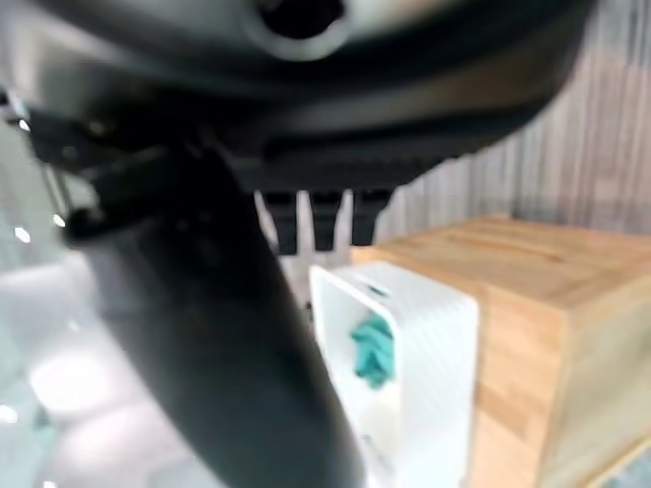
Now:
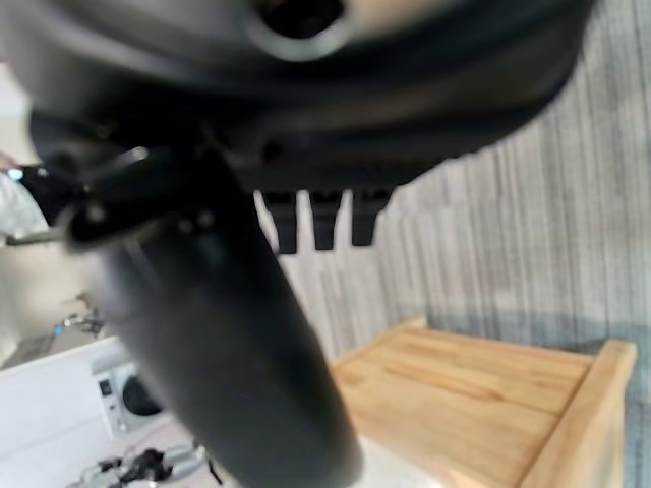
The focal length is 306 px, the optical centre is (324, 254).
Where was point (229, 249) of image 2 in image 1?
on the gripper
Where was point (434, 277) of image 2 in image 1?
[529, 168]
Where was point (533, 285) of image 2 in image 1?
[642, 173]
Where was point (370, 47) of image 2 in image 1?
on the gripper
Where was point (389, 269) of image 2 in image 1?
[479, 162]
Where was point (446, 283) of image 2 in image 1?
[540, 174]
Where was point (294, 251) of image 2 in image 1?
on the gripper
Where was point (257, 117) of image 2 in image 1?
on the gripper
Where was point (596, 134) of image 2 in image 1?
out of view
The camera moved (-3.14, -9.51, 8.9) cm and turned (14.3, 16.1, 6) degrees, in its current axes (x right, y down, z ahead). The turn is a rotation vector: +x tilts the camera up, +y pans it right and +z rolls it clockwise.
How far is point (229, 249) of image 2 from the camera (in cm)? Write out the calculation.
Match in image 1: it moves with the camera, so can't triangulate
Depth by eye ≈ 7.0 cm
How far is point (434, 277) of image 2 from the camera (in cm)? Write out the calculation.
Match in image 1: (529, 168)
Lens distortion: small
Corrected for the turn = (529, 168) rotated by (-14.3, -16.1, -6) degrees = (412, 239)
Disparity in y = 239 - 277 = -38 px
Pixels from centre = 239 - 254 = -15 px
Depth = (focal length × move down - pixels from centre × move ahead) / disparity = (306 × (-9.51) - (-15) × 8.9) / (-38) = (-2910.06 - (-133.5)) / (-38) = -2776.56 / (-38) = 73.1 cm
